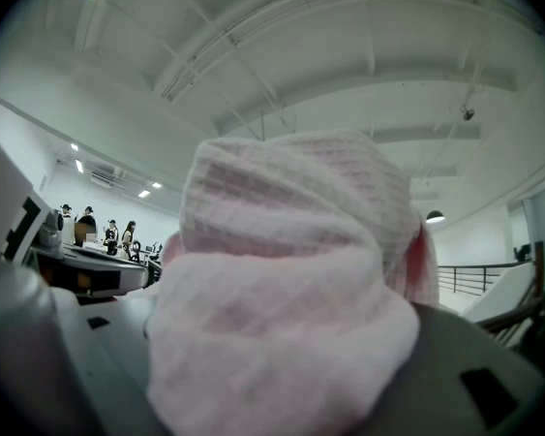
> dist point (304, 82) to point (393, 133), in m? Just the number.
2.143
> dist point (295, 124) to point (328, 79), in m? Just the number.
1.051
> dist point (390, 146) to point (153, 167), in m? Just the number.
4.477
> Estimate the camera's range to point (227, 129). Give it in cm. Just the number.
243.4
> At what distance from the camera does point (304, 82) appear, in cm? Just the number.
160.5
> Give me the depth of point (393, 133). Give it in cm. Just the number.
220.6
